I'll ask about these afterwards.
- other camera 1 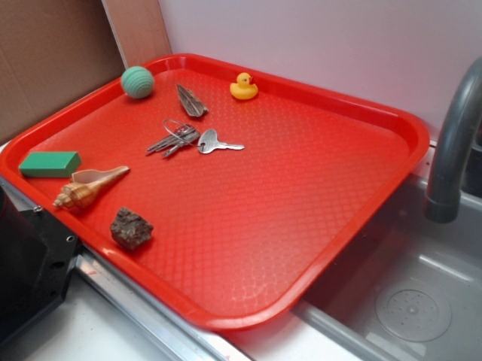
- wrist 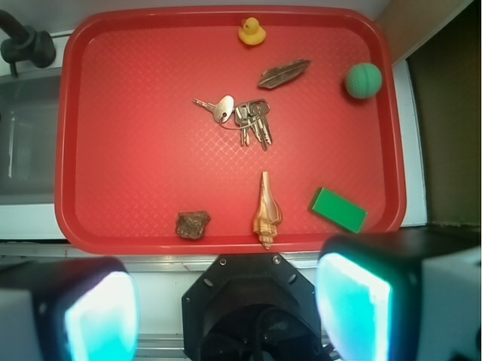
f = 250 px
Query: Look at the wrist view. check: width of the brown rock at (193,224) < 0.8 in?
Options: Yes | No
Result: No
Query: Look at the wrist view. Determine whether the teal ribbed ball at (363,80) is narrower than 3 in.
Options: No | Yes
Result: Yes
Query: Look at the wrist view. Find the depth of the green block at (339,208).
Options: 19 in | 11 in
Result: 11 in
